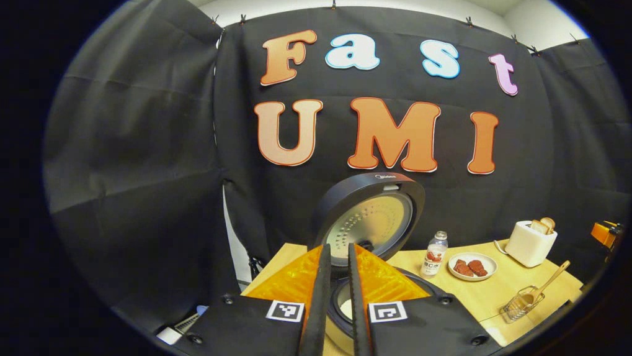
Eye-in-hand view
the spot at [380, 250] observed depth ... 38.3 centimetres.
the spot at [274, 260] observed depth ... 71.5 centimetres.
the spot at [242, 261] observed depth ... 104.5 centimetres.
